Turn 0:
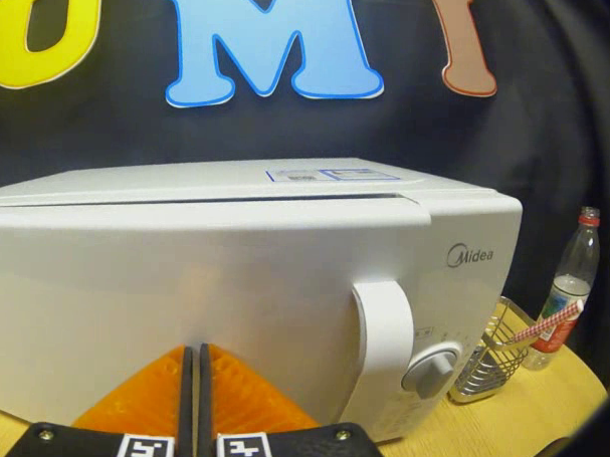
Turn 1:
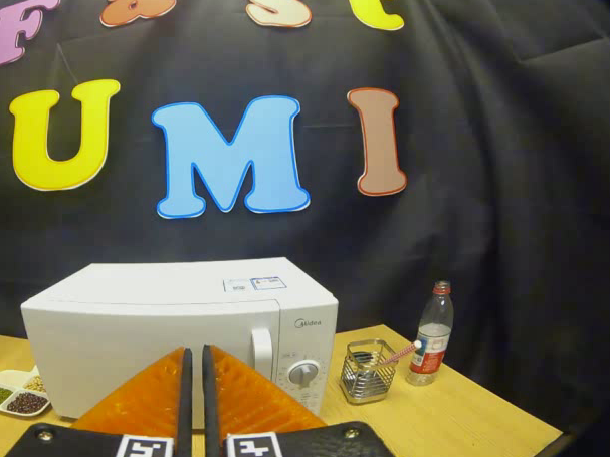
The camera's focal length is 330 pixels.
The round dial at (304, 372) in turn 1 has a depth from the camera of 379 millimetres.
